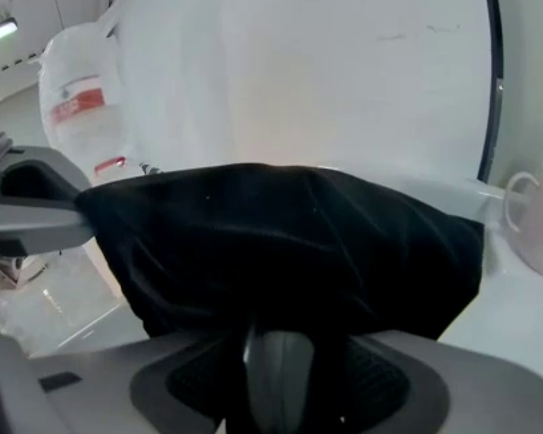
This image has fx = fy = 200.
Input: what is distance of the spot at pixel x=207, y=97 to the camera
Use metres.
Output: 0.581 m.
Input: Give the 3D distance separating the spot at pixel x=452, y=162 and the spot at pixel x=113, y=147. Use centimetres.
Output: 83.6 cm.
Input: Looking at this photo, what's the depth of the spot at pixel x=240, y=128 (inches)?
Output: 20.5 in.
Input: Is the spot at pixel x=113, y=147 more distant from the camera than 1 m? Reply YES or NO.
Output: NO.
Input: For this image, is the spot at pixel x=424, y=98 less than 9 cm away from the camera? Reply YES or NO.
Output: NO.
